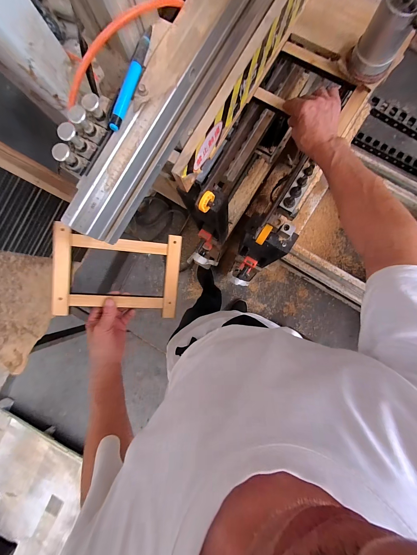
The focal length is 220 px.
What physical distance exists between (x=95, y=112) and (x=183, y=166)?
0.18m

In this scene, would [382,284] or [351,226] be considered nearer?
[382,284]

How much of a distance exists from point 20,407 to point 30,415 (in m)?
0.15

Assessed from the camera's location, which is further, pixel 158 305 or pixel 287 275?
pixel 287 275

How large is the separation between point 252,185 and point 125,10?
2.751ft

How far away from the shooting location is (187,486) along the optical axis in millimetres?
174

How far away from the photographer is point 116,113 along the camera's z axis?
25.8 cm

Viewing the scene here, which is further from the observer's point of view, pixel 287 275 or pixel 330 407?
pixel 287 275

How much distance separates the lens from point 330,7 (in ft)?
1.65

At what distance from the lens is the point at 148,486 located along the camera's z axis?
202mm

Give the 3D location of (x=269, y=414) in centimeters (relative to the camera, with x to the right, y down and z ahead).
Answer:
(5.5, 12.3, 20.1)

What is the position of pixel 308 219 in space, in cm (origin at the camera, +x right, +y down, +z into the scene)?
(64.7, -37.6, 145.6)

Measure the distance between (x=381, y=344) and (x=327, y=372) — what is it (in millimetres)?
75

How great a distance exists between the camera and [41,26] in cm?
58.4

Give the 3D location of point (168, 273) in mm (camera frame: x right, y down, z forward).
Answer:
(-86, -9, 486)

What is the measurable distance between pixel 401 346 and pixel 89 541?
34.5 cm

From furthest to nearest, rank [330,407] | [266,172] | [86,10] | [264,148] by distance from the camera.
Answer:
[266,172]
[264,148]
[86,10]
[330,407]

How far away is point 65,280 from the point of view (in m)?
0.44

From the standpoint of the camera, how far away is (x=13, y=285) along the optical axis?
0.94 meters

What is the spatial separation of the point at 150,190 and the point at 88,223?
1438mm

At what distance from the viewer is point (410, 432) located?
16.9 cm

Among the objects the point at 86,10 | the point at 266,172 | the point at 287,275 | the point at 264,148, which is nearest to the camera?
the point at 86,10

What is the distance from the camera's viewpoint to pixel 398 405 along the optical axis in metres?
0.18
